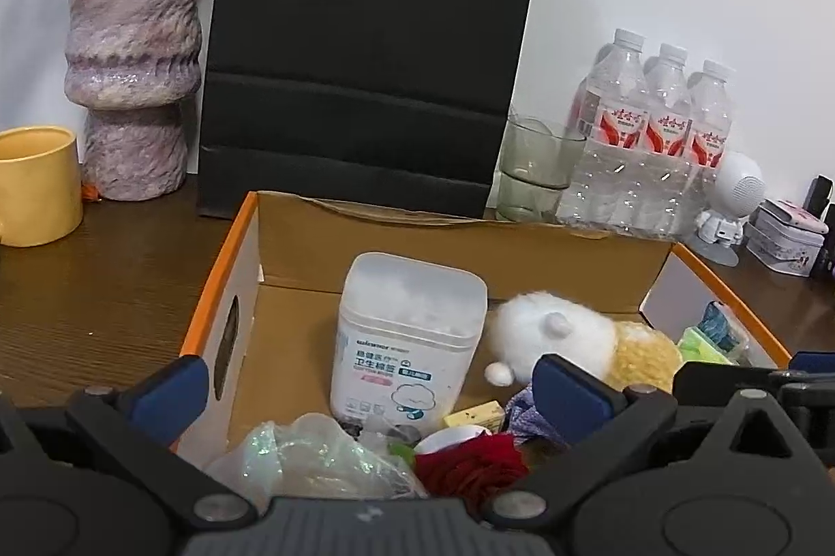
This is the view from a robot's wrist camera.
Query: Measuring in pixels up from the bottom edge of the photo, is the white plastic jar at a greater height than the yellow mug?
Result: No.
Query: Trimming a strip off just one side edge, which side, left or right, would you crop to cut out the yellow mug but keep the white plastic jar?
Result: Left.
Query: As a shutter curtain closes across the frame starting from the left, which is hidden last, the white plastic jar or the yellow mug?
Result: The white plastic jar.
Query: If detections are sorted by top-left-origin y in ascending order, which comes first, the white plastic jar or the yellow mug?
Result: The yellow mug.
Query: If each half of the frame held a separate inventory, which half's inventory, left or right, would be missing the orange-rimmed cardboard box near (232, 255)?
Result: Right.
